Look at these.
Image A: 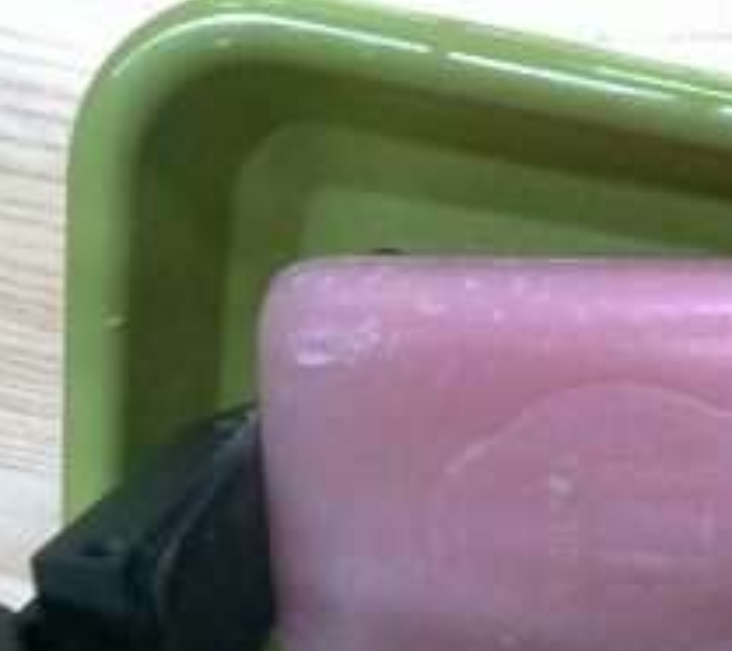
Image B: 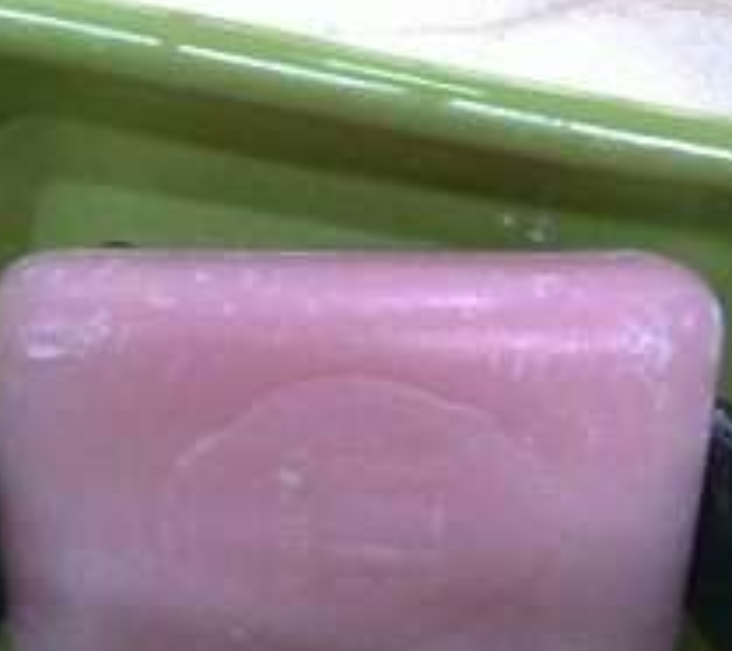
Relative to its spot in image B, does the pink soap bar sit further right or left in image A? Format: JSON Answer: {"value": "right"}
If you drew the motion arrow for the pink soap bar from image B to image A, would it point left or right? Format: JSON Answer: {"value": "right"}
